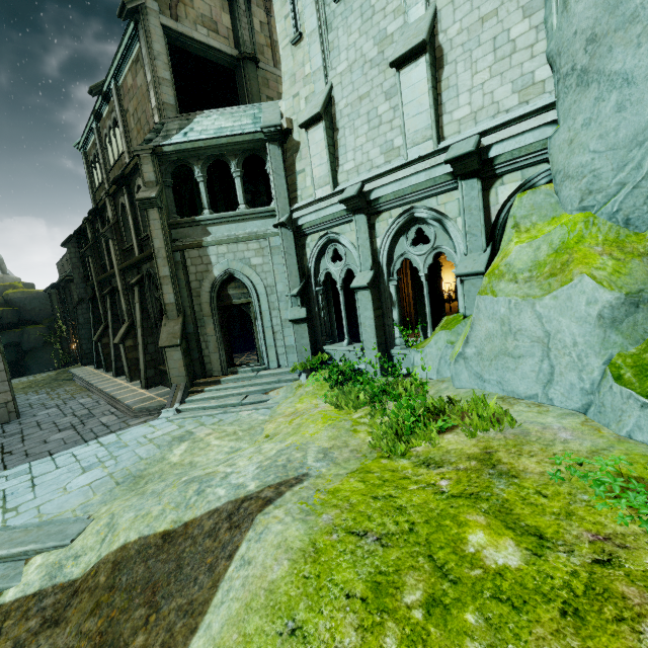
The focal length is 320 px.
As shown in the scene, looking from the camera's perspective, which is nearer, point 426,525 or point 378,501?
point 426,525

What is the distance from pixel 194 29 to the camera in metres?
13.8

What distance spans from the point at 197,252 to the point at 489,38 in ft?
34.0

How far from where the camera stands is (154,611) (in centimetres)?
369

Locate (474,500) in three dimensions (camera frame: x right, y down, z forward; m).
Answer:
(1.67, 1.97, 3.61)

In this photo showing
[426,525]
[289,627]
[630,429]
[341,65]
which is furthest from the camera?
[341,65]

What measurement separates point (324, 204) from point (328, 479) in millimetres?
8347

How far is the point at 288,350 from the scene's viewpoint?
12531mm

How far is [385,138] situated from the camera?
896cm

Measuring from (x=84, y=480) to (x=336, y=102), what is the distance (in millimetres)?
12253

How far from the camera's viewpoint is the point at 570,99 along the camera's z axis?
5.69m

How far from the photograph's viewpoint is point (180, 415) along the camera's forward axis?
1063cm

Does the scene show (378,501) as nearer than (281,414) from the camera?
Yes

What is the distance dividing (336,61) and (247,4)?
9538mm

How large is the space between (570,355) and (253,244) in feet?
33.4

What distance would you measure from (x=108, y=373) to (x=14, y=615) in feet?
55.6

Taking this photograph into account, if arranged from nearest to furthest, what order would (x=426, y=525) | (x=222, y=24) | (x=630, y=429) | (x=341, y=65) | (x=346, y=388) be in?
(x=426, y=525)
(x=630, y=429)
(x=346, y=388)
(x=341, y=65)
(x=222, y=24)

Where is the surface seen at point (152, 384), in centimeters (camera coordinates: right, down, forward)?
(-739, 260, 1396)

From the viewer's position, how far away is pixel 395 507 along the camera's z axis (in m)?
3.78

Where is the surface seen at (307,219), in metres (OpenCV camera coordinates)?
(-0.58, -3.65, 11.27)

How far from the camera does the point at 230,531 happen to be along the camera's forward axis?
4188mm

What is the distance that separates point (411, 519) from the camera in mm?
3551

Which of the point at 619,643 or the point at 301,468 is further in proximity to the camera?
the point at 301,468
